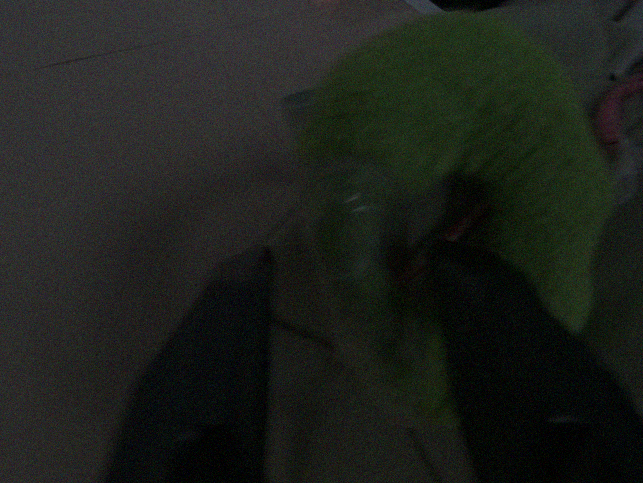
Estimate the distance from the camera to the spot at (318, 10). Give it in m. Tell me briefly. Around 0.505 m.
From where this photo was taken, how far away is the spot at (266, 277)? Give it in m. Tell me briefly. 0.094 m.
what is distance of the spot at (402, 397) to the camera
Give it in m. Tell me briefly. Looks like 0.105 m.
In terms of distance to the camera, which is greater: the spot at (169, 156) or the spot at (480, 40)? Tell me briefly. The spot at (169, 156) is the more distant one.
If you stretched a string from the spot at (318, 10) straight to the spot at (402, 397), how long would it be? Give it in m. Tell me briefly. 0.476 m or so.
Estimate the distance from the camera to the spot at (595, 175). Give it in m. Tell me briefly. Around 0.096 m.
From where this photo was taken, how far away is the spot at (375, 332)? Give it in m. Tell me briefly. 0.100 m or so.
